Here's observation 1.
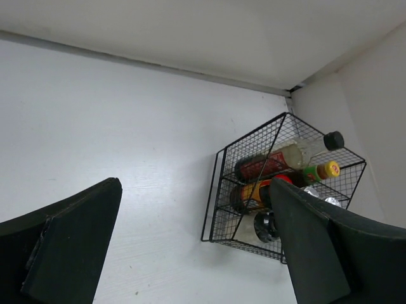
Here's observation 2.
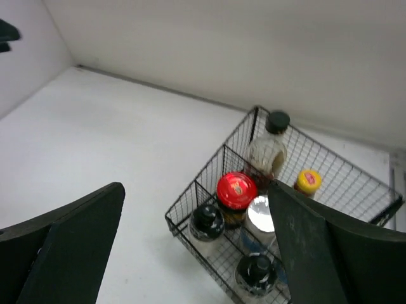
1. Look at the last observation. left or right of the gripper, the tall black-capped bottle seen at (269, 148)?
right
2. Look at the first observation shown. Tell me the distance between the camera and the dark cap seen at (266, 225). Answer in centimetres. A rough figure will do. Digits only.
45
